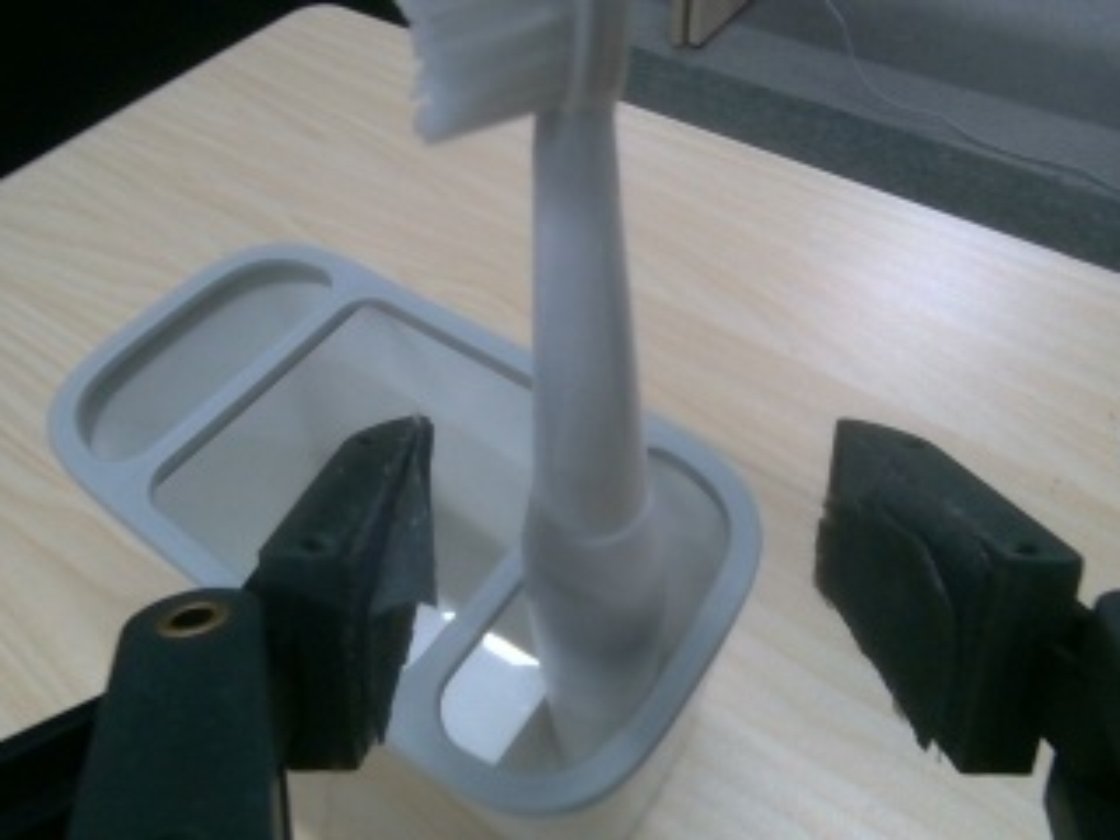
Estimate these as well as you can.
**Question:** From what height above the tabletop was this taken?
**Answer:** 9.5 inches

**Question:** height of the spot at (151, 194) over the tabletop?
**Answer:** 0.0 inches

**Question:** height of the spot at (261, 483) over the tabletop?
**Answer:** 3.6 inches

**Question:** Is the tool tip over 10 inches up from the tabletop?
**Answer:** no

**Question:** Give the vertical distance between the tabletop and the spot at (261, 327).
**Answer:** 4.0 inches

